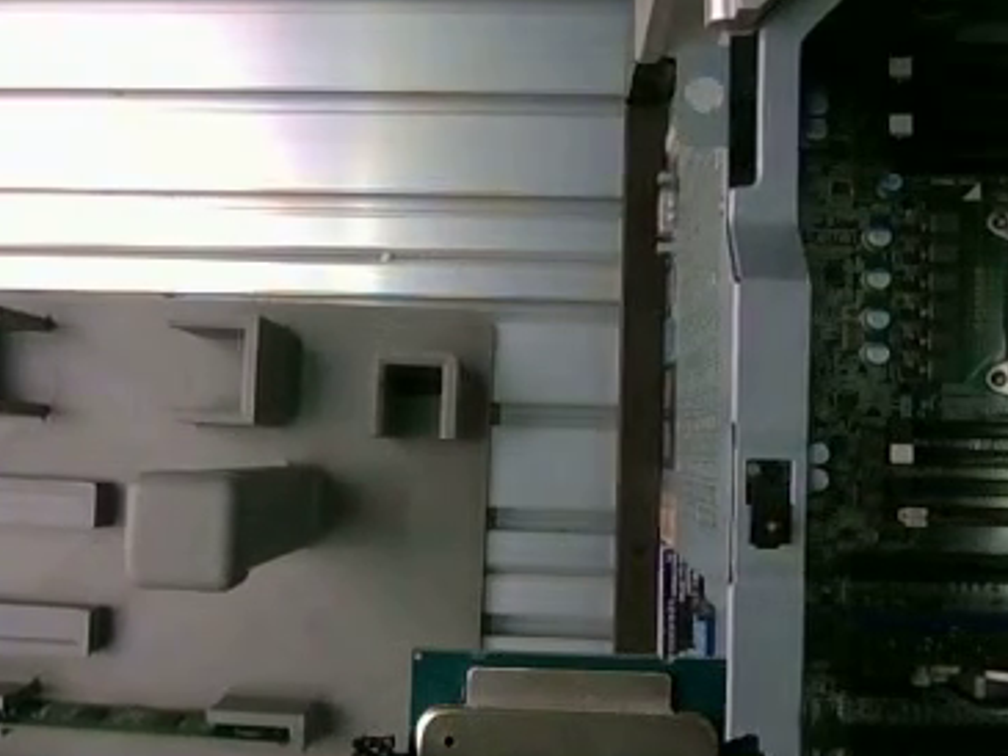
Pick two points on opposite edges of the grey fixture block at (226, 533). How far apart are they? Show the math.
Real span ≈ 3.0 cm
Edges: (226, 470), (226, 589)
Apparent span = 589 - 470 = 119 px
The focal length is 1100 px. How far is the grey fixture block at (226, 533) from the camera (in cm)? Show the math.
Distance from the camera = focal length * real span / apparent span = 1100 * 3.0 / 119 = 27.7 cm
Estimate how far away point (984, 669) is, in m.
0.323
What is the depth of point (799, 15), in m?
0.260
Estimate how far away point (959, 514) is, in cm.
38.5
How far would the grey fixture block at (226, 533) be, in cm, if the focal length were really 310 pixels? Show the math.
Distance from the camera = focal length * real span / apparent span = 310 * 3.0 / 119 = 7.8 cm
